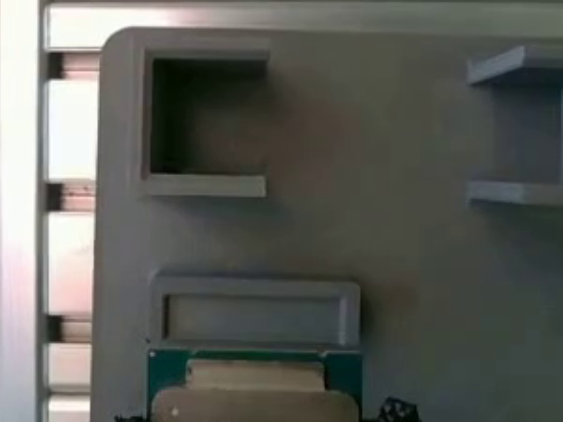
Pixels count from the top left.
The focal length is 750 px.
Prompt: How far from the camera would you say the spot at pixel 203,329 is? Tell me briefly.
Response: About 21.0 cm.

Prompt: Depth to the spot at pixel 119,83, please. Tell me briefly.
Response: About 21.4 cm.

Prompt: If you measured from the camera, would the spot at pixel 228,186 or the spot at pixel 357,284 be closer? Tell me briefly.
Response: The spot at pixel 228,186, it seems.

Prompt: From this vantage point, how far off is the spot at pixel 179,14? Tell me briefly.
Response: The depth is 21.9 cm.

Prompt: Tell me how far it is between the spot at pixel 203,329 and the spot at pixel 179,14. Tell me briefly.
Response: Straight line: 9.3 cm.

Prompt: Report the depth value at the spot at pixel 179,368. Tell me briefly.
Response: It's 16.2 cm away.

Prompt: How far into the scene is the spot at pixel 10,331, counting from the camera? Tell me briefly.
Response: Approximately 22.2 cm.

